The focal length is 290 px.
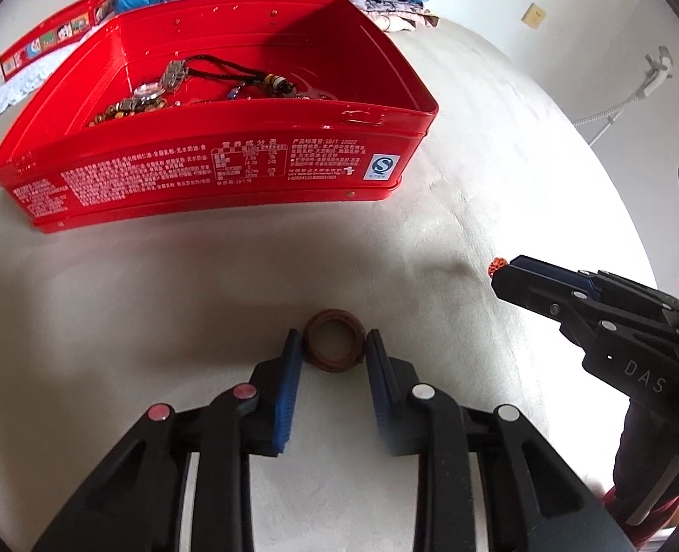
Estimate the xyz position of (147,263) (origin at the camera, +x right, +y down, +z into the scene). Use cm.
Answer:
(-9.8, -0.6, 12.3)

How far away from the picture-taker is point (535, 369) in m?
0.15

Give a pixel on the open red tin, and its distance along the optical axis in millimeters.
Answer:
(221, 164), 115 millimeters

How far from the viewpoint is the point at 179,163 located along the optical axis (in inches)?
4.19

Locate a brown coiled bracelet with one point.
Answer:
[334, 340]

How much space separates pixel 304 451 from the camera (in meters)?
0.11

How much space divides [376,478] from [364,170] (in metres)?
0.15

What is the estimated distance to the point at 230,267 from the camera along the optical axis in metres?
0.13

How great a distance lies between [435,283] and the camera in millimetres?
157

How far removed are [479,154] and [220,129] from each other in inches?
8.70

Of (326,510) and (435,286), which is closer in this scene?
(326,510)

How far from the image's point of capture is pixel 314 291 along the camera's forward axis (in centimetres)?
13.9

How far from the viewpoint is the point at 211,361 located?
11.5cm

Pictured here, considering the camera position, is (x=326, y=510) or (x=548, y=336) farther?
(x=548, y=336)

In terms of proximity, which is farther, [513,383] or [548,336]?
[548,336]

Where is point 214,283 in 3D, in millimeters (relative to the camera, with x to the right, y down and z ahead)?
(-60, 4, 128)

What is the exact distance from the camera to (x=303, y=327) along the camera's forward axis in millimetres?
131

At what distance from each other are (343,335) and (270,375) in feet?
0.16

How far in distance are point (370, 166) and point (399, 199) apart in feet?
0.14
